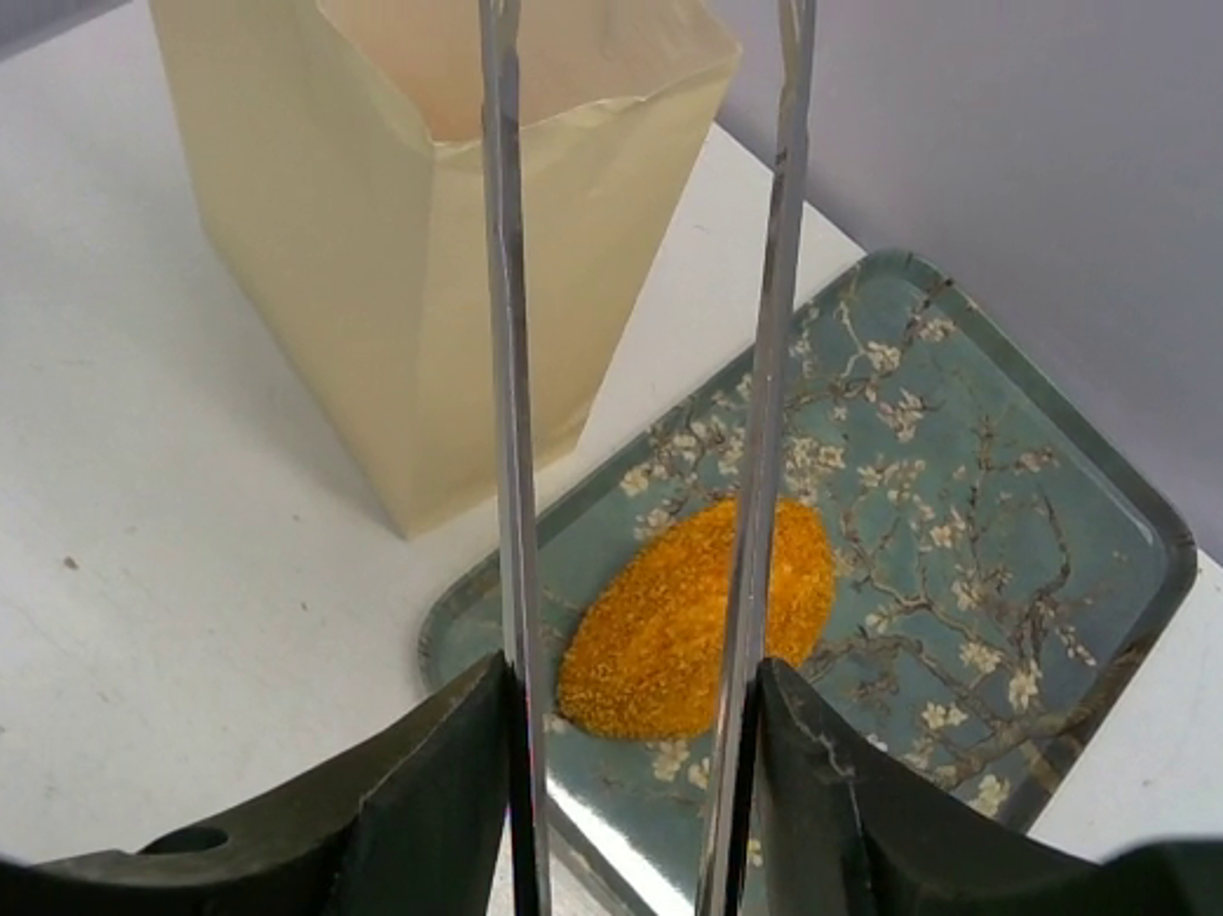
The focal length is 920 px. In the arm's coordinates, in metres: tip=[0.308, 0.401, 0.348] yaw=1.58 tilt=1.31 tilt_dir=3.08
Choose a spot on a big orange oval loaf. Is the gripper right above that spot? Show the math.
Big orange oval loaf: pixel (637, 679)
Where the gripper would land: (478, 871)
Offset right in the image ~ 0.063 m
Offset up in the image ~ 0.086 m
Image right, in the arm's axes = (cos(yaw), sin(yaw)) = (cos(1.58), sin(1.58)) = (-0.009, 1.000)
Image up, in the arm's axes = (-sin(yaw), cos(yaw)) = (-1.000, -0.009)
Move = offset right * image right + offset up * image up = 0.063 * (-0.009, 1.000) + 0.086 * (-1.000, -0.009) = (-0.087, 0.062) m
Goal = tip + move = (0.308, 0.401) + (-0.087, 0.062) = (0.221, 0.463) m
Distance to move = sqrt((-0.087)**2 + 0.062**2) = 0.107 m
Lined up (within 0.02 m)? 0.107 >= 0.02, so no
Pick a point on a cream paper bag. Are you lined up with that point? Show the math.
Cream paper bag: pixel (325, 111)
Where the gripper would land: (478, 871)
Offset right in the image ~ -0.082 m
Offset up in the image ~ 0.189 m
Image right, in the arm's axes = (cos(yaw), sin(yaw)) = (cos(1.58), sin(1.58)) = (-0.009, 1.000)
Image up, in the arm's axes = (-sin(yaw), cos(yaw)) = (-1.000, -0.009)
Move = offset right * image right + offset up * image up = -0.082 * (-0.009, 1.000) + 0.189 * (-1.000, -0.009) = (-0.188, -0.084) m
Goal = tip + move = (0.308, 0.401) + (-0.188, -0.084) = (0.120, 0.317) m
Distance to move = sqrt((-0.188)**2 + (-0.084)**2) = 0.206 m
Lined up (within 0.02 m)? 0.206 >= 0.02, so no
